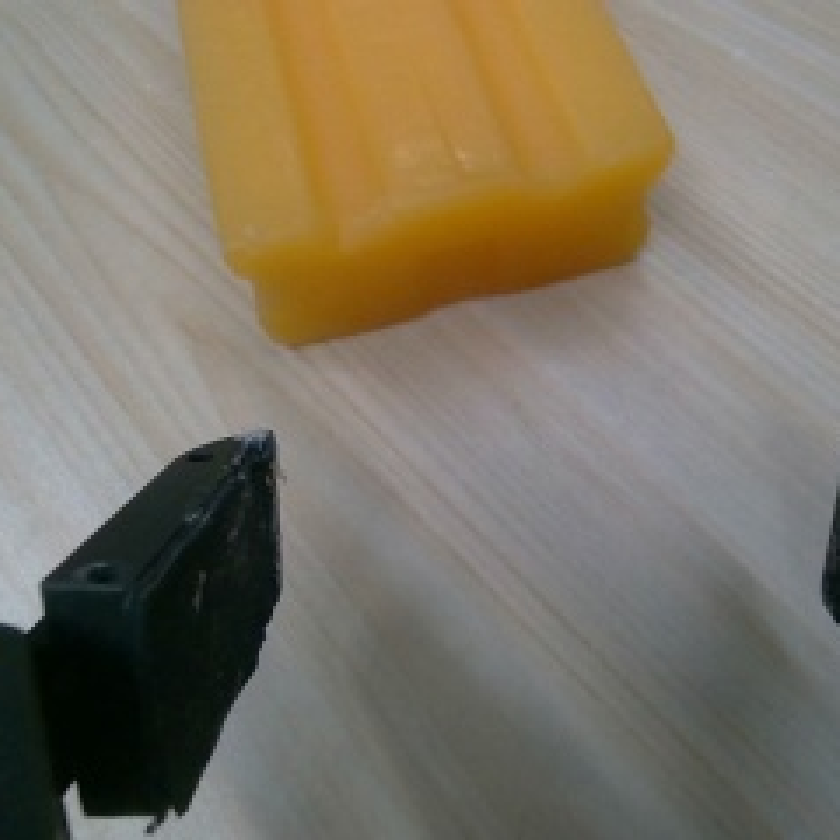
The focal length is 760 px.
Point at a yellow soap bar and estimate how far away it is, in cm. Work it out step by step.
Position in the image: (435, 134)
Edges: (208, 171), (663, 171)
Span in the image = 663 - 208 = 455 px
True span ~ 7.1 cm
Distance from the camera = focal length * true span / span in the image = 760 * 7.1 / 455 = 11.9 cm
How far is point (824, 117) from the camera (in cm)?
16.0
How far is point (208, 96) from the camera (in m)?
0.124
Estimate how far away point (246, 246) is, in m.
0.112
